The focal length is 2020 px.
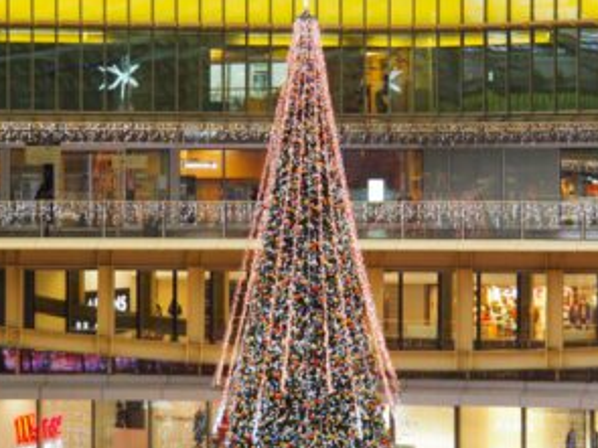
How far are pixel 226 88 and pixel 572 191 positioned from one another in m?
9.08

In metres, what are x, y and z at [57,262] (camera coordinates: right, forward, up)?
(-5.56, 46.66, -0.89)

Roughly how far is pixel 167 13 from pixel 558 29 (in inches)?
382

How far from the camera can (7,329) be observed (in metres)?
45.4

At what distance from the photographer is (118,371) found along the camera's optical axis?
1866 inches

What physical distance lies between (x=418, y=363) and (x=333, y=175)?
67.2 feet

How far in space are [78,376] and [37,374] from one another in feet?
3.38

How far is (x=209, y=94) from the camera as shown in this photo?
5089 cm

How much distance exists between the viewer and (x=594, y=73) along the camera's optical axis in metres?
49.3

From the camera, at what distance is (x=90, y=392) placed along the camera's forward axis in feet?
155

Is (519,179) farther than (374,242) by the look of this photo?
Yes

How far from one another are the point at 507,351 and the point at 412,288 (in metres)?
3.41

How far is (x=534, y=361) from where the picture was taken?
44.1 m

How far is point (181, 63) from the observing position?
50609mm

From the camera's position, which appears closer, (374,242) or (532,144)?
(374,242)

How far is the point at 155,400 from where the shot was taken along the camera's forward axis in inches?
1866

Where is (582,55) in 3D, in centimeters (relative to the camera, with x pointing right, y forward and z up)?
(695, 4936, 412)

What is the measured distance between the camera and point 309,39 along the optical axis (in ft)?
81.6

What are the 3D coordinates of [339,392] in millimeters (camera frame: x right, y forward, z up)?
(480, 23930, -1990)

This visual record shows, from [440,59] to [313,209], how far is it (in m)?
26.9
